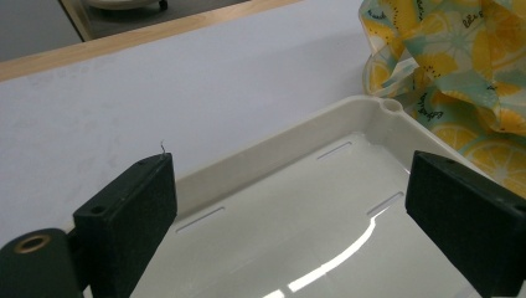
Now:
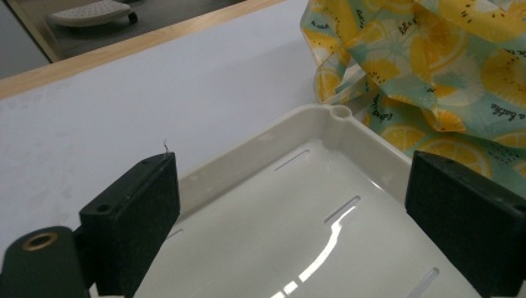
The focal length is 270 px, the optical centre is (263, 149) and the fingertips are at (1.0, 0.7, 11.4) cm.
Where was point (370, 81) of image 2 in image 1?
[421, 77]
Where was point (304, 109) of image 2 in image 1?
[351, 101]
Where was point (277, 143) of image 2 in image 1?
[318, 133]
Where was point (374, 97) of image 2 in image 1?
[421, 95]
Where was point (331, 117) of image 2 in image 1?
[381, 110]
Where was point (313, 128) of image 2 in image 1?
[358, 120]
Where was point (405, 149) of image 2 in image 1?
[455, 149]
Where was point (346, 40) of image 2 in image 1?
[403, 31]
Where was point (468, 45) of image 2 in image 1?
out of view
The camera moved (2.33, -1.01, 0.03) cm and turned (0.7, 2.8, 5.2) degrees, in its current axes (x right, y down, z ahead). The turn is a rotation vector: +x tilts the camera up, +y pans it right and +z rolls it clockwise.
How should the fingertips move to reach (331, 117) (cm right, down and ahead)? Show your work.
Same point in image 1: (381, 110)
Lens distortion: small
Corrected for the turn = (381, 110) rotated by (-0.7, -2.8, -5.2) degrees = (362, 104)
Shift in x = 362 - 331 = 31 px
Pixels from centre = 362 - 263 = 99 px
Depth = (focal length * move right - pixels from centre * move ahead) / shift = (270 * 2.33 - 99 * 0.03) / 31 = (629.1 - 2.97) / 31 = 626.13 / 31 = 20.2 cm
Right of the camera = (x - centre x) * depth / focal length = (331 - 263) * 20.2 / 270 = 5.1 cm
Down from the camera = (y - centre y) * depth / focal length = (117 - 149) * 20.2 / 270 = -2.4 cm
From the fingertips = (right, down, depth) - fingertips = (5.1, -2.4, 20.2) - (1.0, 0.7, 11.4) = (4.1, -3.1, 8.8) cm
Between the fingers? no
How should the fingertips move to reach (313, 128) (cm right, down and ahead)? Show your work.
Same point in image 1: (358, 120)
Lens distortion: small
Corrected for the turn = (358, 120) rotated by (-0.7, -2.8, -5.2) degrees = (341, 116)
Shift in x = 341 - 313 = 28 px
Pixels from centre = 341 - 263 = 78 px
Depth = (focal length * move right - pixels from centre * move ahead) / shift = (270 * 2.33 - 78 * 0.03) / 28 = (629.1 - 2.34) / 28 = 626.76 / 28 = 22.4 cm
Right of the camera = (x - centre x) * depth / focal length = (313 - 263) * 22.4 / 270 = 4.1 cm
Down from the camera = (y - centre y) * depth / focal length = (128 - 149) * 22.4 / 270 = -1.7 cm
From the fingertips = (right, down, depth) - fingertips = (4.1, -1.7, 22.4) - (1.0, 0.7, 11.4) = (3.1, -2.4, 11.0) cm
Between the fingers? no
